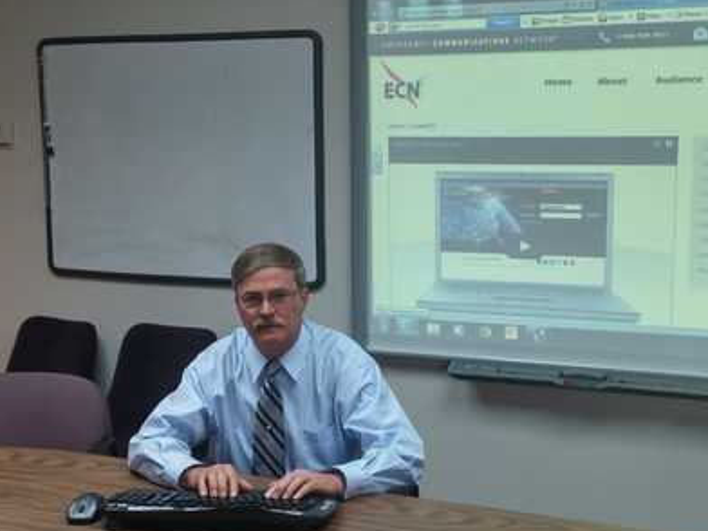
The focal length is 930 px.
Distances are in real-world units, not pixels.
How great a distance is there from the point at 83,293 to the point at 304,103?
1190 mm

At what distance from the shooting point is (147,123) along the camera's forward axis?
11.2 ft

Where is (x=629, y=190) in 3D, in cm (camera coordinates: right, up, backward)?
(82, 22, -272)

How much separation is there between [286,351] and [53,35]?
1985mm

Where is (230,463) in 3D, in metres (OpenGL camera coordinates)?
(-0.29, -0.46, -2.19)

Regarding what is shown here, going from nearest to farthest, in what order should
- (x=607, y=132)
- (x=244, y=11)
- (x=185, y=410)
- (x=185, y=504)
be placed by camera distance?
(x=185, y=504)
(x=185, y=410)
(x=607, y=132)
(x=244, y=11)

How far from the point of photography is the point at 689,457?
2773 mm

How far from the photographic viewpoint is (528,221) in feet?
9.35

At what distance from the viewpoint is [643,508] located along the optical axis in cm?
285

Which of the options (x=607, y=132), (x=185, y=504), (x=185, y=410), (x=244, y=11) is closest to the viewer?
(x=185, y=504)

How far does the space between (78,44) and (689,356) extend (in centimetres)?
239

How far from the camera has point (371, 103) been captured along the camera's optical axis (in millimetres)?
3021

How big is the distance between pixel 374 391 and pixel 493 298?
937 mm

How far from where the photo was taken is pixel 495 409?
9.87 ft

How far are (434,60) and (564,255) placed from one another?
2.41 ft

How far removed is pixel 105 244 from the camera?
354cm

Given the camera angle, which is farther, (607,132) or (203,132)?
(203,132)

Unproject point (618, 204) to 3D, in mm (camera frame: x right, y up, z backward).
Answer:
(789, 180, -2736)

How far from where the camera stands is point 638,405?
9.27ft

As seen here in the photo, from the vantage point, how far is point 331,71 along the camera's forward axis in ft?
10.2

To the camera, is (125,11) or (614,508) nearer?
(614,508)

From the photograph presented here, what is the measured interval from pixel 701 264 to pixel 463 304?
742 millimetres

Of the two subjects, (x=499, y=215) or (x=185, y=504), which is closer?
(x=185, y=504)
